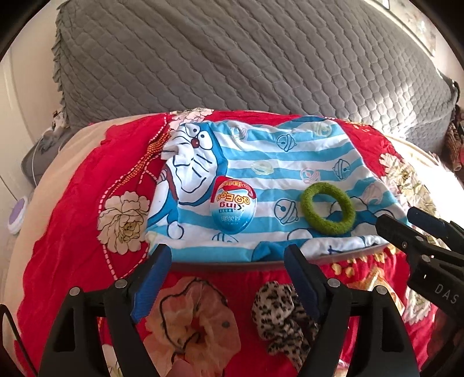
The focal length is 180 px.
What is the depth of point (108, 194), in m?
0.228
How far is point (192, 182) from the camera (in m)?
0.257
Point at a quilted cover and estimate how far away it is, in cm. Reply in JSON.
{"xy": [263, 63], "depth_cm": 38.3}
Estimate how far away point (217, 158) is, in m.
0.283
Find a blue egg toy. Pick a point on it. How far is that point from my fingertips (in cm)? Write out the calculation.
Where the fingertips would meet: at (228, 245), depth ≈ 13.1 cm
Blue egg toy: at (234, 199), depth ≈ 18.7 cm
Forward = object depth − fingertip depth = 18.7 − 13.1 = 5.6 cm
Right of the fingertips ≈ 0.6 cm
Down from the fingertips ≈ -3.4 cm
Straight-line distance = √(forward² + right² + down²) = √(5.6² + 0.6² + (-3.4)²) = 6.6 cm
